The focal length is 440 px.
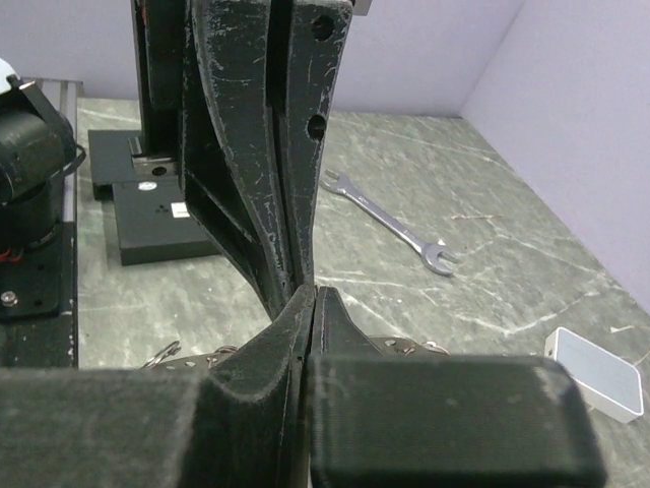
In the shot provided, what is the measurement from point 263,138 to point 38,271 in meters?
0.354

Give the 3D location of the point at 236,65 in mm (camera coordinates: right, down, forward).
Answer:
(-27, -53, 132)

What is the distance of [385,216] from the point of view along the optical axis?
60.2 cm

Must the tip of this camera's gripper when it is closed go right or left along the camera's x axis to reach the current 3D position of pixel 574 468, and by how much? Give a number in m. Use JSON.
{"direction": "right", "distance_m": 0.018}

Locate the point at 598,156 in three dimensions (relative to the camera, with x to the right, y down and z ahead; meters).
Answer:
(0.424, -0.136, 0.666)

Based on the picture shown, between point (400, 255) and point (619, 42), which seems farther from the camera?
point (619, 42)

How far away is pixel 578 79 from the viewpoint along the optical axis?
2.258 ft

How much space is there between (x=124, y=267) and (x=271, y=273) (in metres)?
0.329

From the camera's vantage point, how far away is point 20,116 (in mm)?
337

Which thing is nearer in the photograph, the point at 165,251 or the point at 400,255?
the point at 165,251

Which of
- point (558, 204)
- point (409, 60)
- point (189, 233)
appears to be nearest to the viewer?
point (189, 233)

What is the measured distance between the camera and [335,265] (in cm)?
51.6

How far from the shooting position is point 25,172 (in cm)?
33.7

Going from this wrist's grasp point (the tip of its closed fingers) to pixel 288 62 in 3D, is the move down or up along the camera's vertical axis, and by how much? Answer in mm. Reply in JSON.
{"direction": "up", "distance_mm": 75}

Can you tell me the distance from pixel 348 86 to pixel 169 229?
1.519 feet

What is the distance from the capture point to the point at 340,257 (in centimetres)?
52.9

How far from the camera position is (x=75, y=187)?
50.0cm

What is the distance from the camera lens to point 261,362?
8.3 centimetres

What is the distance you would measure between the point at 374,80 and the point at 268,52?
27.61 inches

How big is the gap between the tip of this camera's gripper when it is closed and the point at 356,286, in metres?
0.358

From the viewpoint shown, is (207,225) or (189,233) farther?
(189,233)

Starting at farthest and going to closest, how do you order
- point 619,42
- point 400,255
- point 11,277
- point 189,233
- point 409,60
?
1. point 409,60
2. point 619,42
3. point 400,255
4. point 189,233
5. point 11,277

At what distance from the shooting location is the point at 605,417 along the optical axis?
466mm

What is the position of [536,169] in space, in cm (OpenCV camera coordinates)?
(37.6, -13.2, 76.8)

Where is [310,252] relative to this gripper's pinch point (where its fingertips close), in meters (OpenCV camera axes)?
(-0.004, -0.015, 0.016)

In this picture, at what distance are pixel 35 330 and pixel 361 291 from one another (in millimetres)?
311

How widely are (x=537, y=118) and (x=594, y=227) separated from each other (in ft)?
0.711
